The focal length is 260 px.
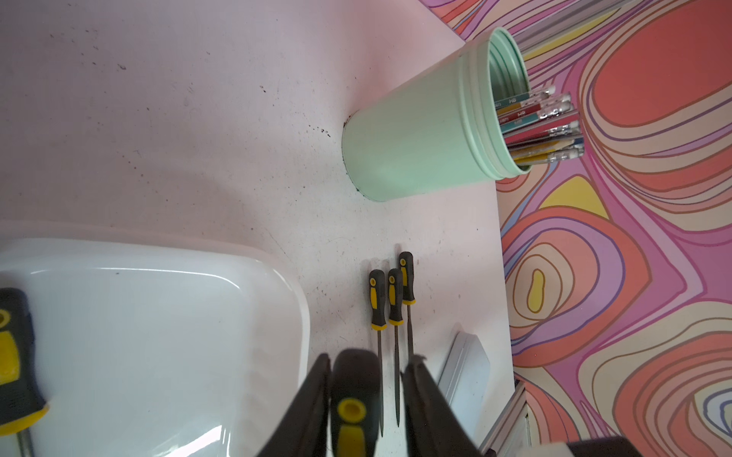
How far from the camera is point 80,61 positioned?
0.149 metres

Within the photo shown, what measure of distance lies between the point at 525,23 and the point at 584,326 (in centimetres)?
59.5

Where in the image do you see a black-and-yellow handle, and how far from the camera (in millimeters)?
(352, 387), 73 millimeters

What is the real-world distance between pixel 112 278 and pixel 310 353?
0.152m

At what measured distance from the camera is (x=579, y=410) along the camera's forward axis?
0.538m

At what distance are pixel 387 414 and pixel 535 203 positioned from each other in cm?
51.7

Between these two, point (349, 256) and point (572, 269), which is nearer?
point (349, 256)

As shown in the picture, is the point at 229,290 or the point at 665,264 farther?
the point at 665,264

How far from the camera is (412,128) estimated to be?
20.9 centimetres

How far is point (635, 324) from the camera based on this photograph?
471 mm

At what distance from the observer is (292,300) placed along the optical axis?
16.7cm

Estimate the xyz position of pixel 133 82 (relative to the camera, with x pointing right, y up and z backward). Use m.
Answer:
(-0.151, 0.086, -0.164)

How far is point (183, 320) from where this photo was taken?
171 millimetres

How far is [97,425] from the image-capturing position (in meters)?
0.141

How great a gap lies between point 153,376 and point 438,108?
0.831 feet

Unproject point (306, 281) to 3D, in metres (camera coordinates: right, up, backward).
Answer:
(-0.056, -0.049, -0.238)

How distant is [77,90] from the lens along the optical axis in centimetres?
14.7

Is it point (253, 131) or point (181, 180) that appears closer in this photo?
point (181, 180)
